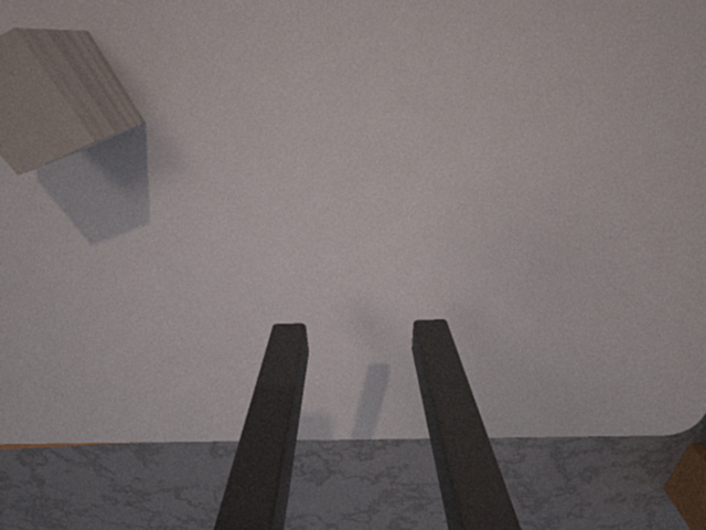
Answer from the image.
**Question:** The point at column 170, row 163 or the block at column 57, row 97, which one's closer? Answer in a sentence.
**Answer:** The block at column 57, row 97 is nearer the lens.

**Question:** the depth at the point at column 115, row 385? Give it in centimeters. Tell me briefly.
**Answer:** Close to 17.6 cm.

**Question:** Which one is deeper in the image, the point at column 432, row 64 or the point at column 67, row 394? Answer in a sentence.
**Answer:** The point at column 67, row 394 is the farther one.

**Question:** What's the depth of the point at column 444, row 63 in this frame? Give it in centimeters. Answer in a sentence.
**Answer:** That's 10.4 cm.

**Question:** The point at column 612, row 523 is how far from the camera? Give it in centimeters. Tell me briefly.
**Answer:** Around 163.7 cm.

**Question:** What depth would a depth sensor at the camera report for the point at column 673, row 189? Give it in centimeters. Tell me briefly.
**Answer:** 12.2 cm, roughly.

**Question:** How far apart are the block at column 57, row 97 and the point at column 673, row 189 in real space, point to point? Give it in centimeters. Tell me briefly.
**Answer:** Around 17.9 cm, point to point.

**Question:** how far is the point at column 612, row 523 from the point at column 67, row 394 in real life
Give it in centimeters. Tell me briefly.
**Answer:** Best guess: 223.0 cm.

